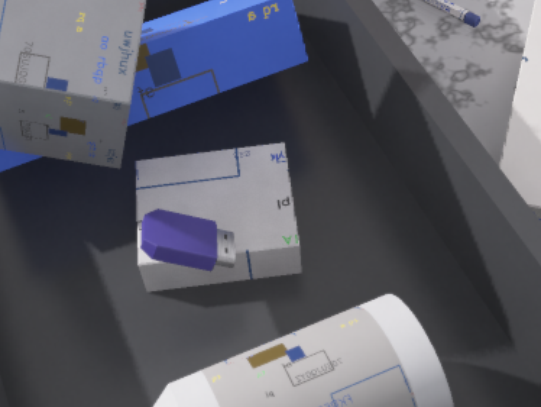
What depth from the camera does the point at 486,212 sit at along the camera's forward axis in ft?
1.388

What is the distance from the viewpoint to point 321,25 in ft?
1.806

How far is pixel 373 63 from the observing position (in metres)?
0.492

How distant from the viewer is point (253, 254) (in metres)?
0.463

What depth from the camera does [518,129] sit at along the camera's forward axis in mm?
478

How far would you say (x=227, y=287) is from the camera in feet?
1.572

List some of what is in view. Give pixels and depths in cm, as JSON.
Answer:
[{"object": "box", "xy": [232, 203], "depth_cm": 47.9}]

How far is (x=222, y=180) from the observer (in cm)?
48.9

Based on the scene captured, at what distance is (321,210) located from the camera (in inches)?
19.89
